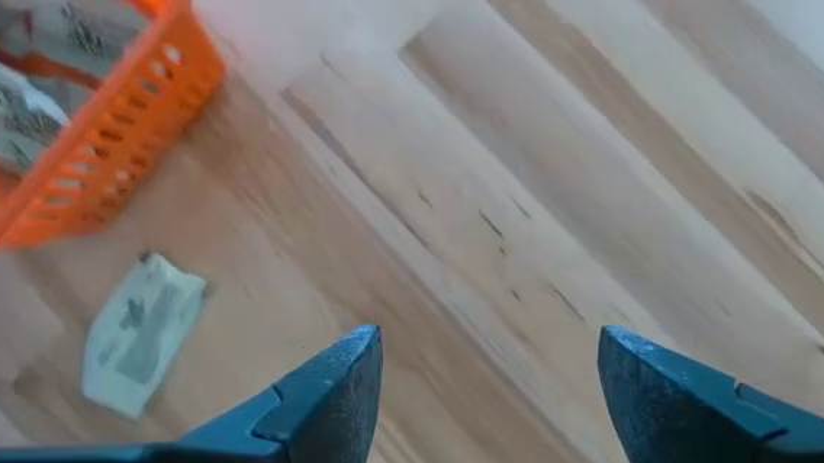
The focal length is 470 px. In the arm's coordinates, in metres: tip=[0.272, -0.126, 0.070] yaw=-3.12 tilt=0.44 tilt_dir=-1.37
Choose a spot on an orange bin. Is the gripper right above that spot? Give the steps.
Orange bin: pixel (45, 205)
Going straight down, the gripper lands at: (495, 323)
Error right in the image ≈ -0.144 m
Error up in the image ≈ 0.040 m
Image right, in the arm's axes = (cos(yaw), sin(yaw)) = (cos(-3.12), sin(-3.12)) = (-1.000, -0.022)
Image up, in the arm's axes = (-sin(yaw), cos(yaw)) = (0.022, -1.000)
Move = error right · image right + error up · image up = -0.144 · (-1.000, -0.022) + 0.040 · (0.022, -1.000) = (0.145, -0.037) m
New position = tip + move = (0.272, -0.126) + (0.145, -0.037) = (0.417, -0.163) m
Length of the move = √(0.145² + (-0.037)²) = 0.150 m
Lined up (within 0.02 m)? 0.150 ≥ 0.02, so no
